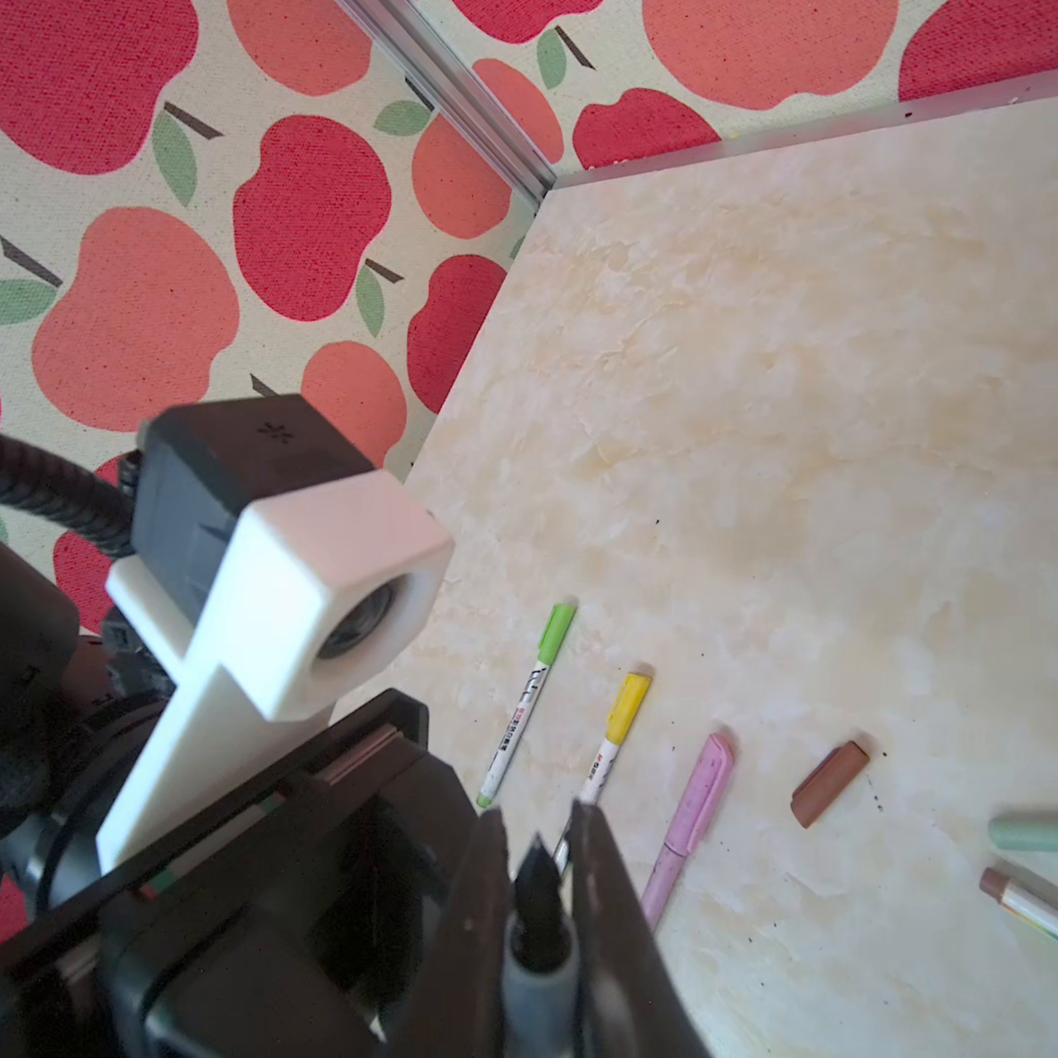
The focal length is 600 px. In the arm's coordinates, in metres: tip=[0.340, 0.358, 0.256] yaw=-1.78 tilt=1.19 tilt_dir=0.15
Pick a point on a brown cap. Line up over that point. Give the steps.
Brown cap: pixel (828, 785)
Spot straight below the gripper: (920, 885)
Error right in the image ~ -0.023 m
Error up in the image ~ 0.037 m
Image right, in the arm's axes = (cos(yaw), sin(yaw)) = (cos(-1.78), sin(-1.78)) = (-0.208, -0.978)
Image up, in the arm's axes = (-sin(yaw), cos(yaw)) = (0.978, -0.208)
Move = error right * image right + error up * image up = -0.023 * (-0.208, -0.978) + 0.037 * (0.978, -0.208) = (0.041, 0.015) m
Target = tip + move = (0.340, 0.358) + (0.041, 0.015) = (0.381, 0.373) m
Length of the move = sqrt(0.041**2 + 0.015**2) = 0.044 m
Lined up before the move (within 0.02 m)? 0.044 >= 0.02, so no
